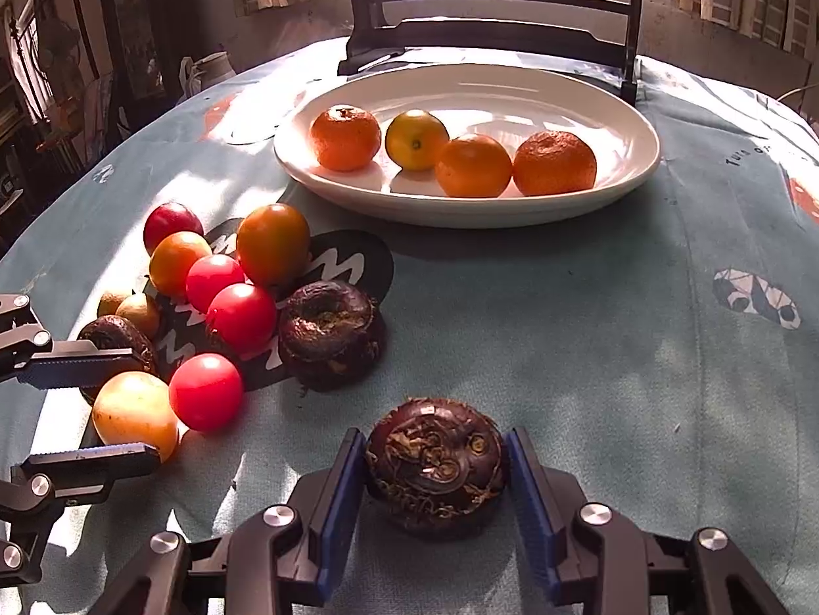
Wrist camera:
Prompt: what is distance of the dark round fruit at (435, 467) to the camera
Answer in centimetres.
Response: Around 10.5 centimetres.

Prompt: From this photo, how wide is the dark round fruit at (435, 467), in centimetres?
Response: Around 4.2 centimetres.

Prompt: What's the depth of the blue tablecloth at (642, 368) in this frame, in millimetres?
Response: Around 142 millimetres.

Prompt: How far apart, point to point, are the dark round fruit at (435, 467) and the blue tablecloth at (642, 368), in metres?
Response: Around 0.091 metres.

